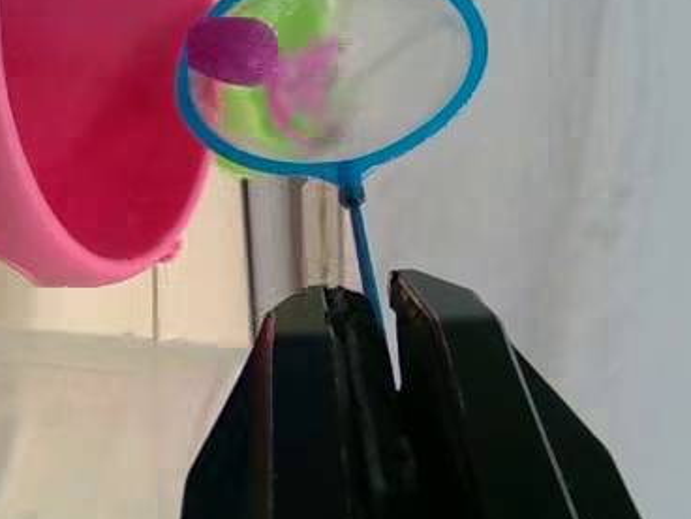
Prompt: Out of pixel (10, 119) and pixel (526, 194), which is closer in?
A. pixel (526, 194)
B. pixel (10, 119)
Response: B

